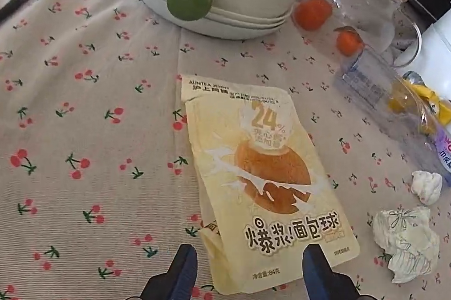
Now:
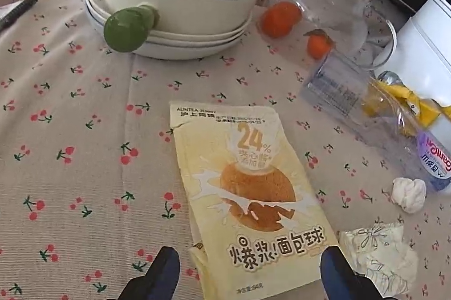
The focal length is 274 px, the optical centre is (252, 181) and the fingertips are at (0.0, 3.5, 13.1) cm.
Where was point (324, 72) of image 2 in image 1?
[358, 66]
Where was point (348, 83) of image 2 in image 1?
[375, 78]
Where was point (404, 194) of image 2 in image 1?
[423, 186]
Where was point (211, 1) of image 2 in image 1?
out of view
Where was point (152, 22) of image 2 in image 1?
out of view
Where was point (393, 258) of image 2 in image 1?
[420, 238]
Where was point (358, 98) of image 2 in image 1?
[384, 94]
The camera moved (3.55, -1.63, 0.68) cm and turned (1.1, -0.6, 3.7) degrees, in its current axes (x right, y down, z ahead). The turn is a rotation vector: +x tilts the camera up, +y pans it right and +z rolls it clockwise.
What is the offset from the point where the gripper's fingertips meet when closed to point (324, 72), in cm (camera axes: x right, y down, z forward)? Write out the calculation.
Same point in image 1: (358, 66)
Lens distortion: too large to triangulate
Estimated depth ≈ 24.0 cm
Right of the camera ≈ 6.9 cm
Down from the camera ≈ -10.4 cm
From the fingertips = (right, down, depth) − fingertips = (6.9, -10.4, 24.0) − (0.0, 3.5, 13.1) = (6.9, -13.9, 10.9) cm
Between the fingers? no
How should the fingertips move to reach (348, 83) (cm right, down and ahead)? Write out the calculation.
Same point in image 1: (375, 78)
Lens distortion: too large to triangulate
Estimated depth ≈ 24.0 cm
Right of the camera ≈ 9.2 cm
Down from the camera ≈ -9.5 cm
From the fingertips = (right, down, depth) − fingertips = (9.2, -9.5, 24.0) − (0.0, 3.5, 13.1) = (9.2, -13.0, 10.9) cm
Between the fingers? no
